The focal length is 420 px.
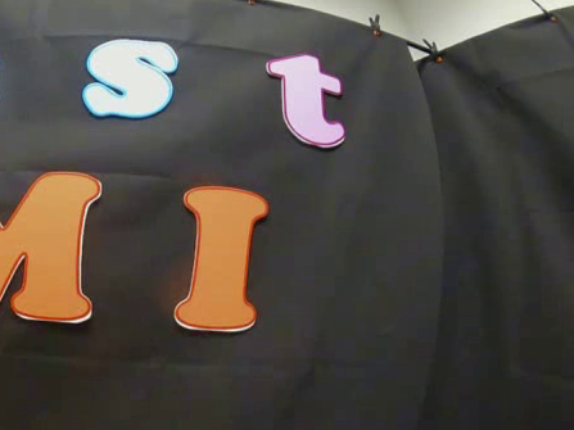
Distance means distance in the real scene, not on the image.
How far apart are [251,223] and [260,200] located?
0.05 m

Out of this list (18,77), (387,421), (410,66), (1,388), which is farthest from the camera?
(410,66)

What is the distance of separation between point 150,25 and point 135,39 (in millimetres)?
64

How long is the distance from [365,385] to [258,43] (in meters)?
0.87

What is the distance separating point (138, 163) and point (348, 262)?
0.45 meters

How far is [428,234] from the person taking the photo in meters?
0.95

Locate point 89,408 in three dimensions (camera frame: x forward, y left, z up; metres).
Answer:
(0.569, 0.324, -0.373)

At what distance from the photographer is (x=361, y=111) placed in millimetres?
947

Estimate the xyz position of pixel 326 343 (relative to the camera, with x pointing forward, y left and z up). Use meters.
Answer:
(0.779, -0.088, -0.275)

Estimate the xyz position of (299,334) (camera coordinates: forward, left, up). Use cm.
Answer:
(75.7, -3.1, -25.0)

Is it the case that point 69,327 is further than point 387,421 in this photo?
No

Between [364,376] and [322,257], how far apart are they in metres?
0.29

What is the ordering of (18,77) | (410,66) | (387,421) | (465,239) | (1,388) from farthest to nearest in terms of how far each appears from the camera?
(410,66), (465,239), (387,421), (18,77), (1,388)

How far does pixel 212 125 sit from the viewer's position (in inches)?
29.90

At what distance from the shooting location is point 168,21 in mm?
808

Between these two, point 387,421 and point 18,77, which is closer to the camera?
point 18,77

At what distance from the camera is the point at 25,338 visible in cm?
54.7

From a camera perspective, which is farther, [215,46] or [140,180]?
[215,46]

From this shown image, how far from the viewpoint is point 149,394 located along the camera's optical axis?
0.62m

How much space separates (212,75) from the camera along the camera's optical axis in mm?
798

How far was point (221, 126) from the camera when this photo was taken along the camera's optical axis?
76.8 centimetres

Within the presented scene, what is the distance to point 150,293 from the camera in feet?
2.14

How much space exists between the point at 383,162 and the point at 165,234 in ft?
1.75
